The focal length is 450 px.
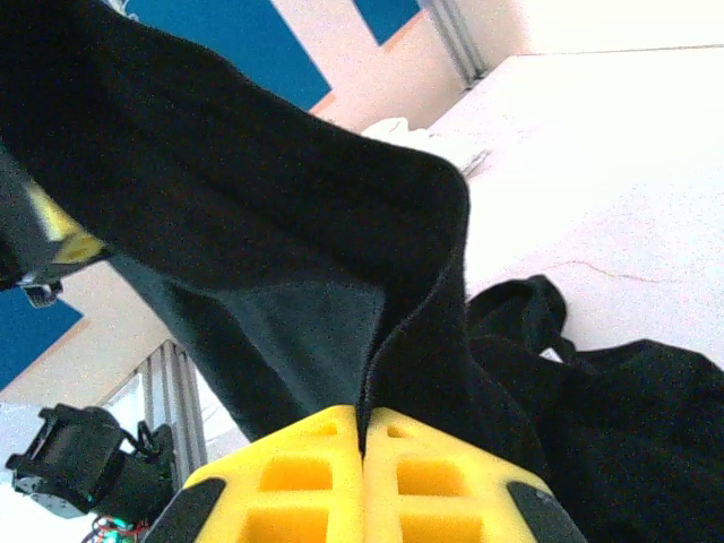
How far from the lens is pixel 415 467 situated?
0.071 m

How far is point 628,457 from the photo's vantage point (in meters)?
0.228

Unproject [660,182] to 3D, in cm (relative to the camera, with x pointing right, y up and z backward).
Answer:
(26.5, 7.8, -38.8)

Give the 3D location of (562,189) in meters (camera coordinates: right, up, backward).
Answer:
(0.208, 0.084, -0.453)

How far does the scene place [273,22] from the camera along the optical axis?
0.654 m

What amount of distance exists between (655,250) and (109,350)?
764 mm

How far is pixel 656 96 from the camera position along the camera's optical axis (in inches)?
18.24

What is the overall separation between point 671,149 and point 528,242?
0.493 feet

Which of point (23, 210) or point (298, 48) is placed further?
point (298, 48)

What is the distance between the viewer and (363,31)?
715mm

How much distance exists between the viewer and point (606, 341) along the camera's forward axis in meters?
0.323

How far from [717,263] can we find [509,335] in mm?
155

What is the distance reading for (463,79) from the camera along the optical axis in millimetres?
815

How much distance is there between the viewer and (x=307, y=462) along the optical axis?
71 mm

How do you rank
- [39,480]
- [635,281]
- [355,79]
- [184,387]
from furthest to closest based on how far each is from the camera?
1. [355,79]
2. [184,387]
3. [39,480]
4. [635,281]

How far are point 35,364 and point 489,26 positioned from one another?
899 mm

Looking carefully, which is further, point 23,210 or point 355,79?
point 355,79

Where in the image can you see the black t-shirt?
[283,225]
